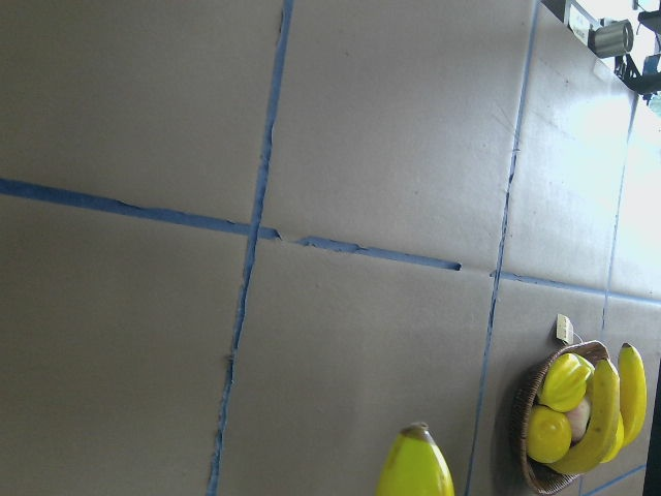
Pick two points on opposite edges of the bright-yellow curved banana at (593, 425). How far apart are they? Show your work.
Physical size ≈ 16.0 cm
Endpoints: (570, 473), (618, 376)
Apparent size = √((618 - 570)² + (473 - 376)²) = 108 px
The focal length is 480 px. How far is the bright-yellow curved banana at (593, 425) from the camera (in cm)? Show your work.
Distance = focal length × physical size / apparent size = 480 × 16.0 / 108 = 71.1 cm
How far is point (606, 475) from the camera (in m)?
0.991
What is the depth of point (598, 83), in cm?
83.5
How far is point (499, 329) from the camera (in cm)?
67.7
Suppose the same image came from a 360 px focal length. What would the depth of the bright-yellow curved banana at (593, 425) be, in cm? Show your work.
Distance = focal length × physical size / apparent size = 360 × 16.0 / 108 = 53.3 cm
